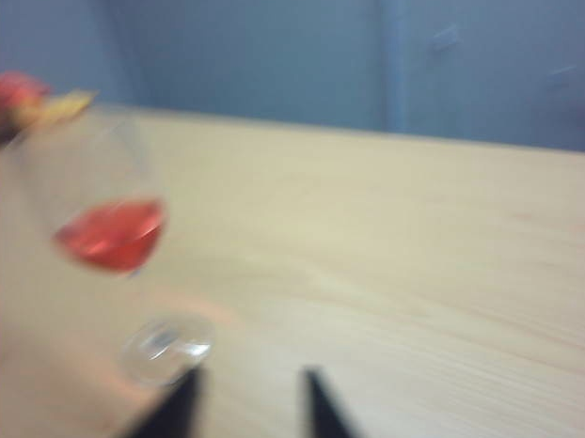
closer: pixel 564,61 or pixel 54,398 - Pixel 54,398.
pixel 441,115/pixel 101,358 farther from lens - Pixel 441,115.
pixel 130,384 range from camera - 33.9 centimetres.
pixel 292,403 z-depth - 31.9 centimetres.
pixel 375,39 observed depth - 194.1 centimetres.
